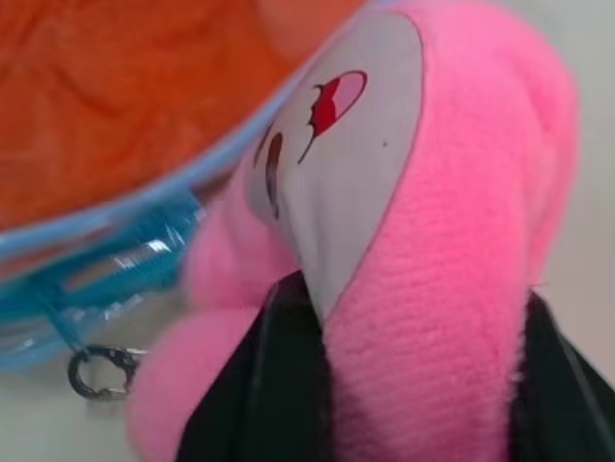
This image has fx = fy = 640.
camera depth of point (x=245, y=266): 11.3 cm
point (x=528, y=213) compared to point (x=20, y=117), nearer: point (x=528, y=213)
camera-to-point (x=470, y=52) distance: 8.0 cm
